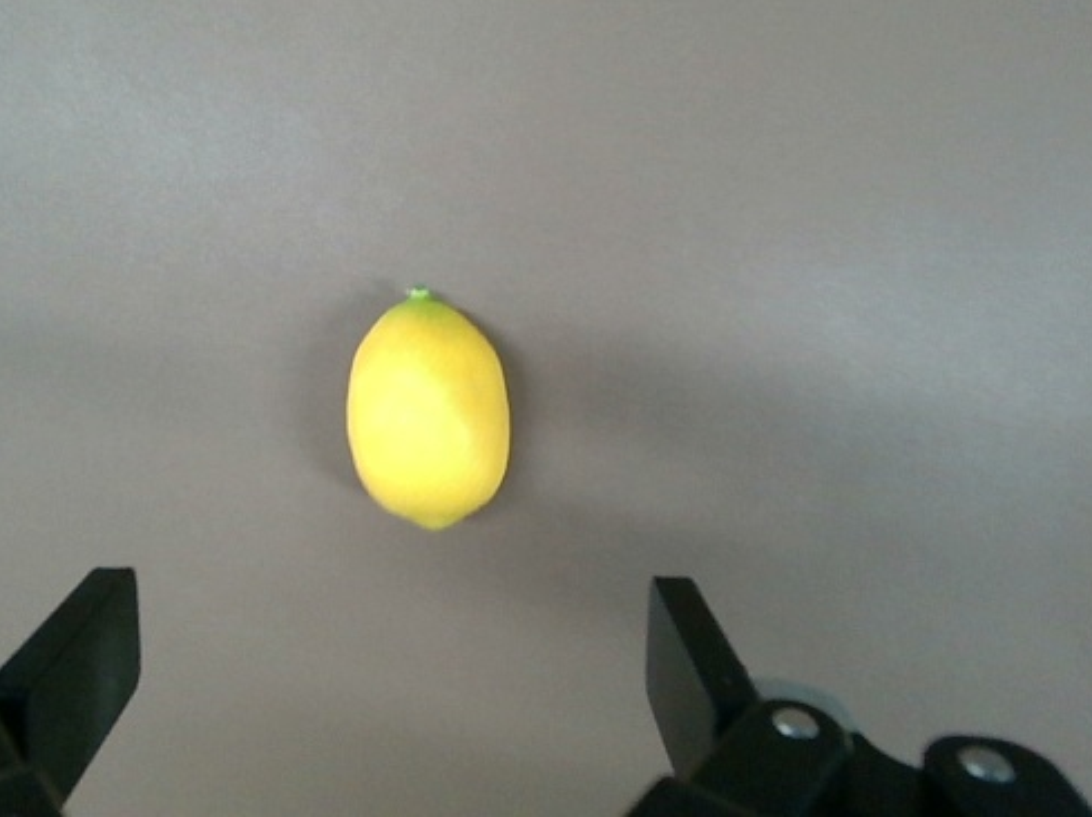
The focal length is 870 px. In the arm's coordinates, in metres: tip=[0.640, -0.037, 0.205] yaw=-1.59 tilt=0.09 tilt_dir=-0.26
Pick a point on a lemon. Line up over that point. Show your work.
Lemon: at (429, 416)
Spot straight below the gripper: (413, 463)
Error right in the picture ~ 0.007 m
Error up in the picture ~ 0.017 m
Picture right, in the arm's axes = (cos(yaw), sin(yaw)) = (cos(-1.59), sin(-1.59)) = (-0.019, -1.000)
Picture up, in the arm's axes = (-sin(yaw), cos(yaw)) = (1.000, -0.019)
Move = error right * picture right + error up * picture up = 0.007 * (-0.019, -1.000) + 0.017 * (1.000, -0.019) = (0.017, -0.007) m
New position = tip + move = (0.640, -0.037) + (0.017, -0.007) = (0.657, -0.044) m
Distance to move = sqrt(0.017**2 + (-0.007)**2) = 0.018 m
Lined up before the move (within 0.02 m)? 0.018 < 0.02, so yes
